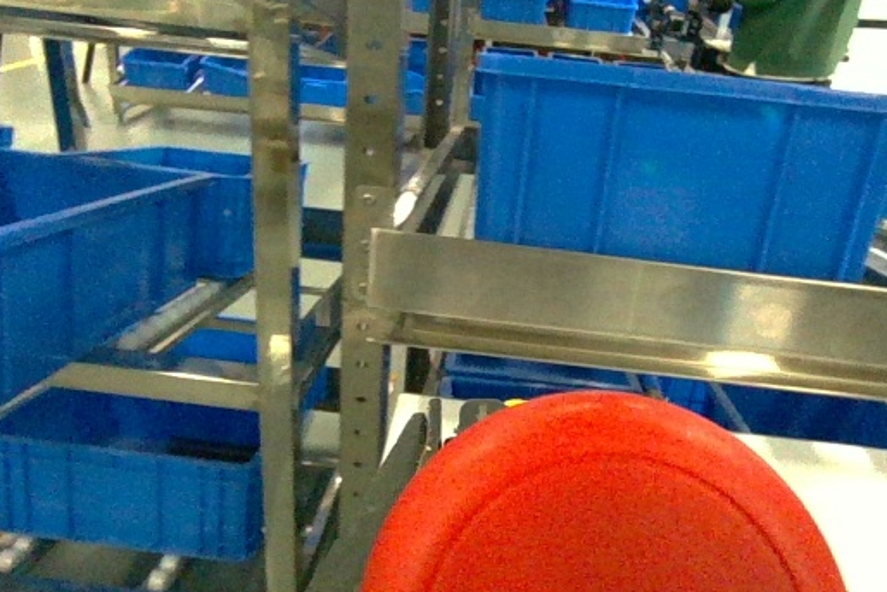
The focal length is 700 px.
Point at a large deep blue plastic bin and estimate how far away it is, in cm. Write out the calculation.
Location: (625, 161)
Opposite edges: (480, 144), (885, 191)
Size in pixels = sqrt((885 - 480)^2 + (191 - 144)^2) = 408 px
Physical size ≈ 32.3 cm
Distance from the camera = focal length * physical size / size in pixels = 700 * 32.3 / 408 = 55.4 cm
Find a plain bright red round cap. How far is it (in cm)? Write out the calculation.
Location: (594, 537)
Opposite edges: (378, 538), (822, 538)
Size in pixels = 822 - 378 = 444 px
Physical size ≈ 4.3 cm
Distance from the camera = focal length * physical size / size in pixels = 700 * 4.3 / 444 = 6.8 cm
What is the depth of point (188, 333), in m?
0.964
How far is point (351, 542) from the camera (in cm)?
6.8
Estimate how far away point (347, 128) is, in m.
0.653
